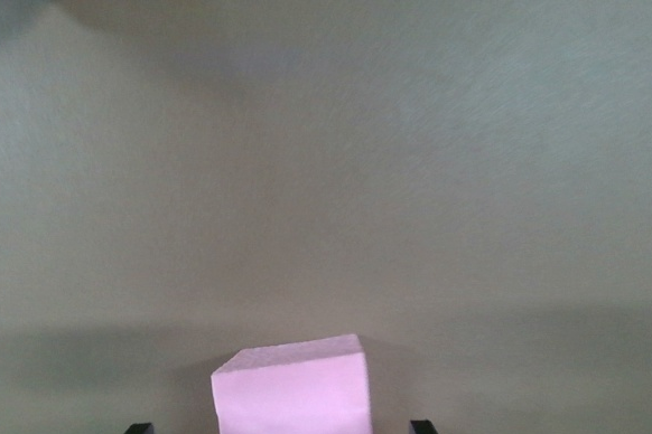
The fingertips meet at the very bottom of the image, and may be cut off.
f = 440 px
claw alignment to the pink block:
3 mm to the right, then 9 mm up.
